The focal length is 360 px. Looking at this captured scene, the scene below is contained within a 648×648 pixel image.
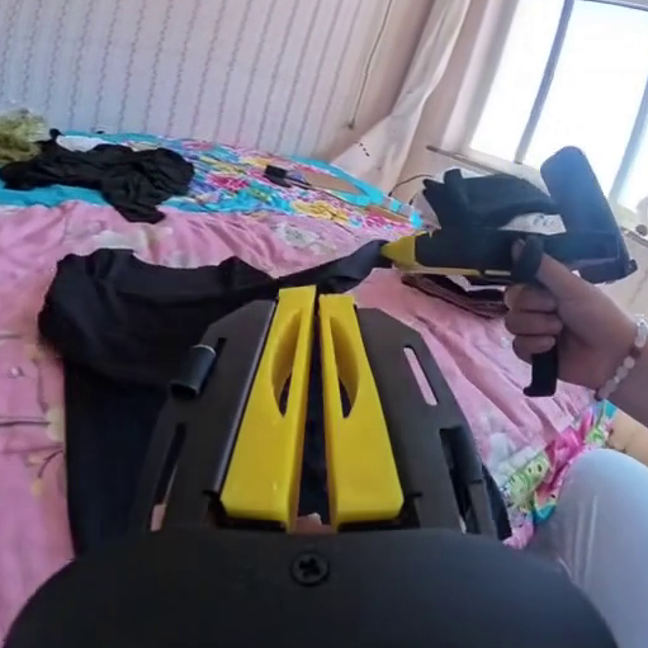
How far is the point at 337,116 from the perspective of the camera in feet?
6.81

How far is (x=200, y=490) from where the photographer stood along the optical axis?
0.212 feet

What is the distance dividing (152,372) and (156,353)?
30 mm

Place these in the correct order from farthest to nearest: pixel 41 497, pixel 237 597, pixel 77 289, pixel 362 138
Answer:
pixel 362 138
pixel 77 289
pixel 41 497
pixel 237 597

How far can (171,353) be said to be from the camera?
1.314ft

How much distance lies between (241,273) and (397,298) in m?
0.33

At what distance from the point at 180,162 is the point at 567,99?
82.66 inches

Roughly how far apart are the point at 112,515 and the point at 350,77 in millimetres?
2452

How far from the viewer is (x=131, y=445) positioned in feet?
0.97

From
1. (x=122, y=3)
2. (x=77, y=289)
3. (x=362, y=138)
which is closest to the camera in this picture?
(x=77, y=289)

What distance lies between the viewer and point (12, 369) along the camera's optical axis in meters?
0.30

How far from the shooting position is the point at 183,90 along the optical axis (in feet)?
5.15

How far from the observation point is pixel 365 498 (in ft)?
0.21

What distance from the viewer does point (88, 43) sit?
3.855 ft

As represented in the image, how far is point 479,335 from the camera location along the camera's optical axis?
2.317 feet

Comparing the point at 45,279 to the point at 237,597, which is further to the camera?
the point at 45,279

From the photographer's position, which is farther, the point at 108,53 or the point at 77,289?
the point at 108,53

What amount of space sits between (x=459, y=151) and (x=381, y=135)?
21.77 inches

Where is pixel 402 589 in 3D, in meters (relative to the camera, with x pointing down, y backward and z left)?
(0.042, -0.047, -0.012)

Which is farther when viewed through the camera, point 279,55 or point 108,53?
point 279,55

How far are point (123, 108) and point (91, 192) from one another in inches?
45.50

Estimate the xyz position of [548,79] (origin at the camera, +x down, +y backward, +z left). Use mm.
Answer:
(-1432, -1561, -1360)

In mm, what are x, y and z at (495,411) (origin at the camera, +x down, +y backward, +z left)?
(138, -507, -262)
